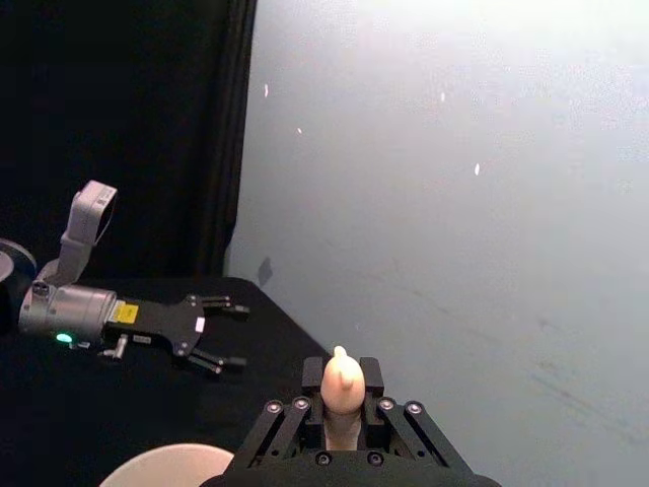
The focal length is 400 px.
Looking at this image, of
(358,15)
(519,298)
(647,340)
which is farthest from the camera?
(358,15)

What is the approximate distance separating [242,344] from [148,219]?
19.39 inches

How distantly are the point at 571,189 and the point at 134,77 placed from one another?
2.936 ft

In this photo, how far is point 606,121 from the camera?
1.216 feet

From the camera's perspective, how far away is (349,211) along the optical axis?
0.683 m

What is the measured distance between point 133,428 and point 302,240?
44.5 centimetres

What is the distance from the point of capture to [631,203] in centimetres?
35.4

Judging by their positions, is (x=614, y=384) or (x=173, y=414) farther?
(x=173, y=414)

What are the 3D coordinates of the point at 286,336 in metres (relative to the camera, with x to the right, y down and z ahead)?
(-0.066, 0.172, 0.742)

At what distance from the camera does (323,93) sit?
75.3cm

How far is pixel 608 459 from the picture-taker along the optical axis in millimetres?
365

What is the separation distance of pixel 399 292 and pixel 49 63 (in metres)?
0.821

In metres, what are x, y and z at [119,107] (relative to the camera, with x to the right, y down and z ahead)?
(-0.456, -0.308, 0.892)

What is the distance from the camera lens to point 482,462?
0.468m

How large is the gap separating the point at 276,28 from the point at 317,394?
0.953m

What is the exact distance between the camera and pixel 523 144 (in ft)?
1.431

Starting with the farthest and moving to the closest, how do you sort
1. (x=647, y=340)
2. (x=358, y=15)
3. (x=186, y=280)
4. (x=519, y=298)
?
(x=186, y=280) → (x=358, y=15) → (x=519, y=298) → (x=647, y=340)

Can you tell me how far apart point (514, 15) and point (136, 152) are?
823mm

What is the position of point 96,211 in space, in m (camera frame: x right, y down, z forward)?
(-0.185, -0.027, 0.326)

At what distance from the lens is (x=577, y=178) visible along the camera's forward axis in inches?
15.37

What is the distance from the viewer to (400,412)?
0.131m

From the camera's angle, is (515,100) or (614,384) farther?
(515,100)
